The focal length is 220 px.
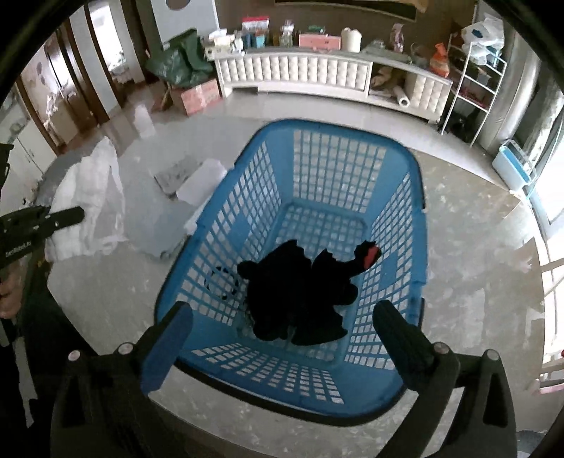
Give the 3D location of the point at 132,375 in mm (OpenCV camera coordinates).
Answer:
(-50, 44, 47)

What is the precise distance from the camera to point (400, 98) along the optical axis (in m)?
1.09

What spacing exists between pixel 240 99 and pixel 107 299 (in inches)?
62.77

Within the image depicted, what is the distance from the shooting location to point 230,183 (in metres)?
0.18

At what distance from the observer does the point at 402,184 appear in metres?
0.21

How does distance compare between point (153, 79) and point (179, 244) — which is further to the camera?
point (153, 79)

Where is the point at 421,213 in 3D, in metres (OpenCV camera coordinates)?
(0.124, -0.024, 0.167)

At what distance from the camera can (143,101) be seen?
69.99 inches

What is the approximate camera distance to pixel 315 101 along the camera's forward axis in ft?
4.16

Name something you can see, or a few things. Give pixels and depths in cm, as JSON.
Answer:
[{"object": "basket", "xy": [416, 225], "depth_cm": 16.4}]

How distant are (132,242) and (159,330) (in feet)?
1.00

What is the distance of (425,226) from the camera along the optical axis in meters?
0.16

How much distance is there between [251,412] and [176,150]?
0.50 m

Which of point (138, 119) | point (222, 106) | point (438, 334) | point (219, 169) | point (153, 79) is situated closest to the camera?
point (438, 334)

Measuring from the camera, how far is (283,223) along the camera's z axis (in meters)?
0.29

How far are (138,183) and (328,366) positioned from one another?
1.547 feet

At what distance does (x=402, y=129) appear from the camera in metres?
1.11

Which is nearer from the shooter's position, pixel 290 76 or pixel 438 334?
pixel 438 334
